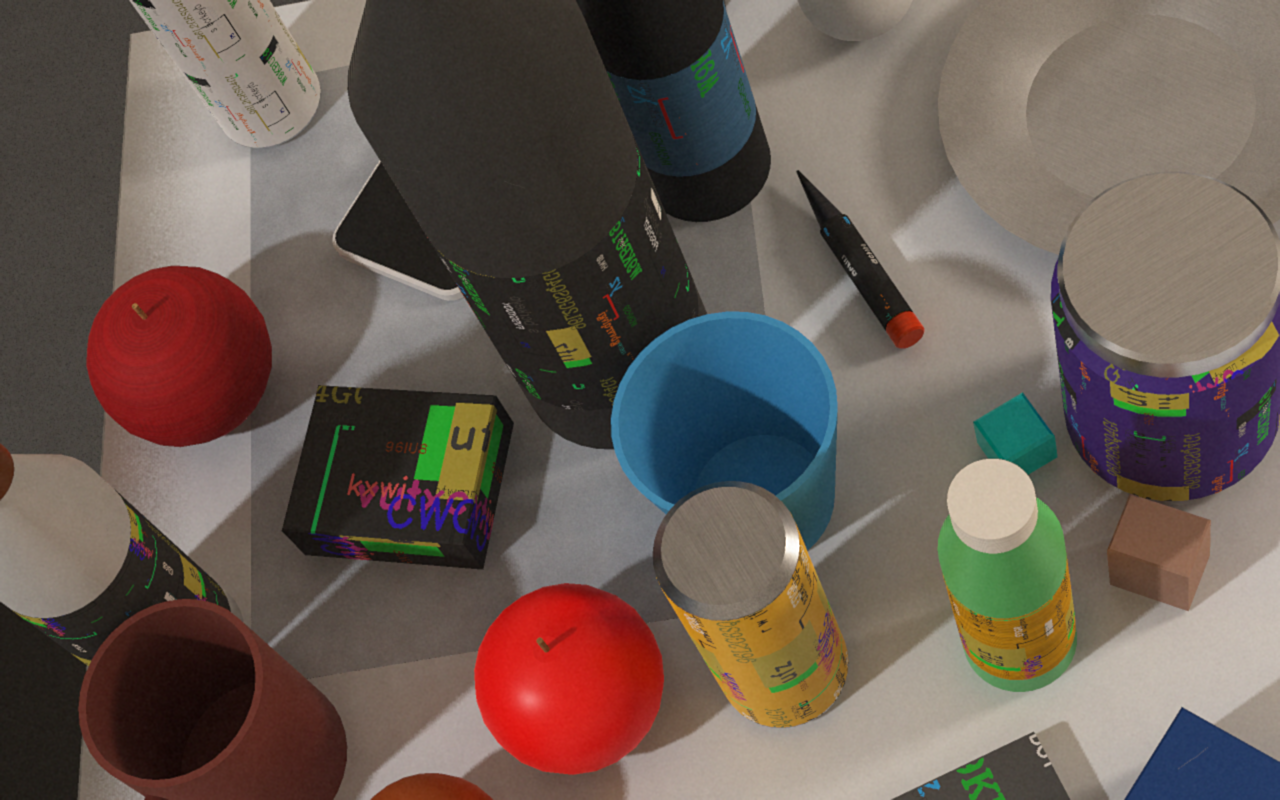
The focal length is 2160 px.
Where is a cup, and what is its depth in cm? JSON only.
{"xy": [731, 415], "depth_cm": 91.0}
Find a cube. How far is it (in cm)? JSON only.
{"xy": [1016, 435], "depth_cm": 87.5}
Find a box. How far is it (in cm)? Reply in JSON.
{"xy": [399, 476], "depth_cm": 92.4}
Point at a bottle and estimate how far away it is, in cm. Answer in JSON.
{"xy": [1007, 577], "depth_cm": 75.6}
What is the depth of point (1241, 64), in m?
0.950
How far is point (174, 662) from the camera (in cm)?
88.5
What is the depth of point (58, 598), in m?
0.819
